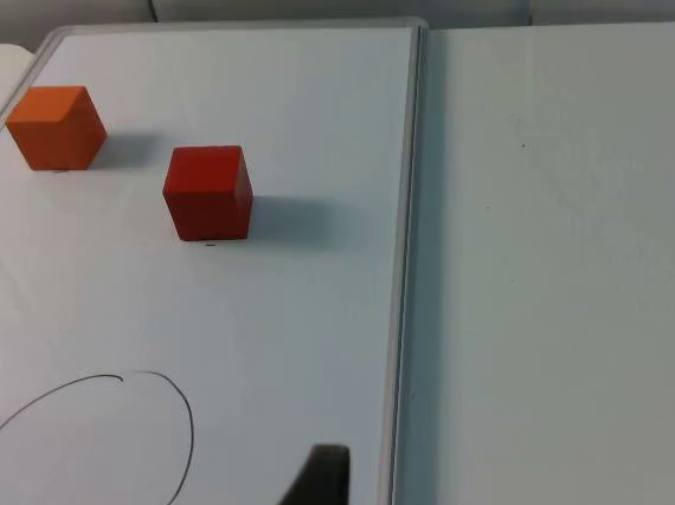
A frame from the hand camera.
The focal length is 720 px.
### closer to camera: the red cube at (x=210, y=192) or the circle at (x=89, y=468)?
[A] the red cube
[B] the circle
B

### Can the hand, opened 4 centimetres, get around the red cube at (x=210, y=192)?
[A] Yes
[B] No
B

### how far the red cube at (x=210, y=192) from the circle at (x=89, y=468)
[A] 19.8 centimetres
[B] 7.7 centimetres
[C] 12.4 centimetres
A

